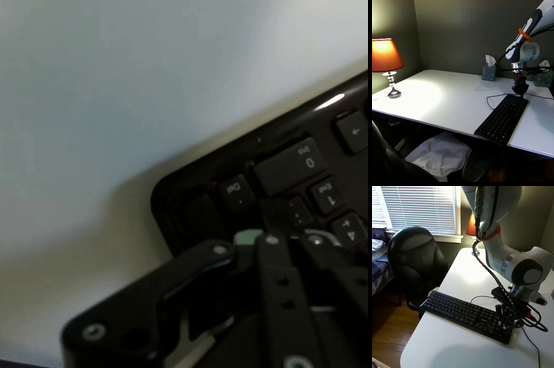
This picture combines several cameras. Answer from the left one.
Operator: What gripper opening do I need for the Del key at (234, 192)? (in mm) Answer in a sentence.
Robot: From the image, the width of the Del key at (234, 192) is estimated at 14 millimeters.
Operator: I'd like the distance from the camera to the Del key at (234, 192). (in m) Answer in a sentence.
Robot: The distance from the camera to the Del key at (234, 192) is 0.17 meters.
